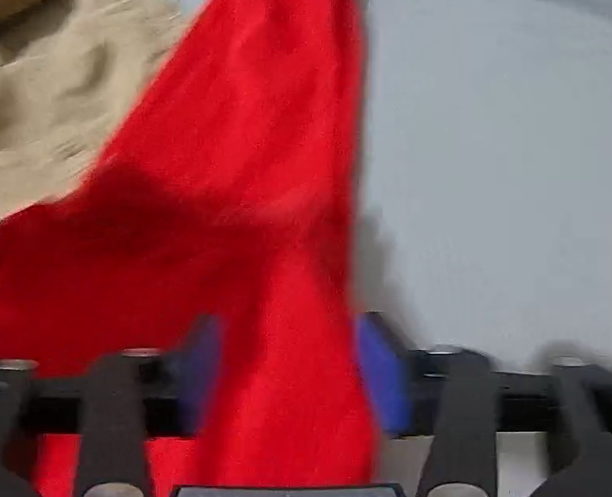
Measured from the camera, the spot at [402, 69] is 373 mm away.
A straight line from the spot at [470, 44] to the spot at [402, 69] would be 57 mm long.
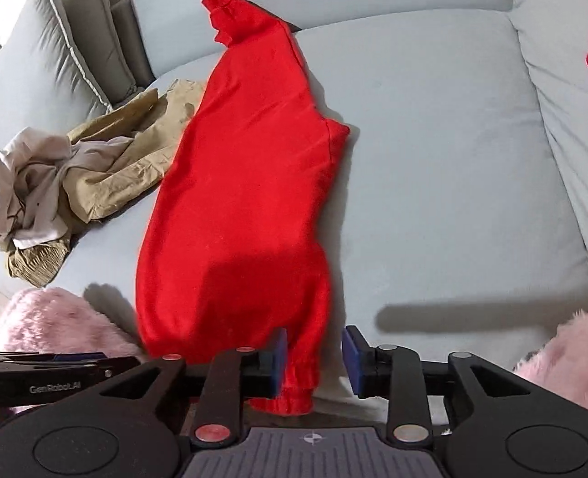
Measured from the camera, the spot at [67, 52] is 594 mm away.
A straight line from the spot at [165, 324] to the spot at [48, 394] would be 146 mm long.
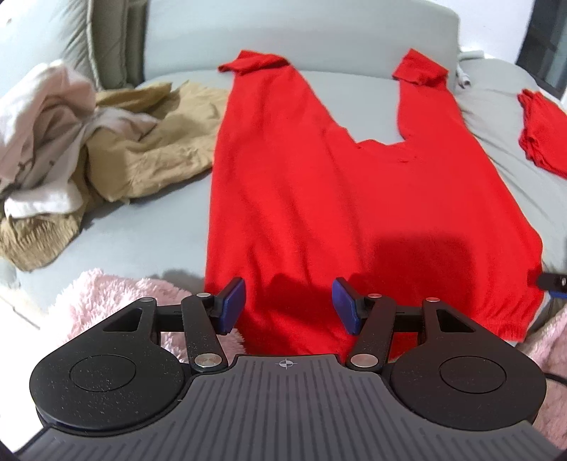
Measured from the camera, the spot at [365, 185] is 283 mm away.
A straight line from the spot at [227, 214] to the spot at [208, 224] would be 21 mm long.
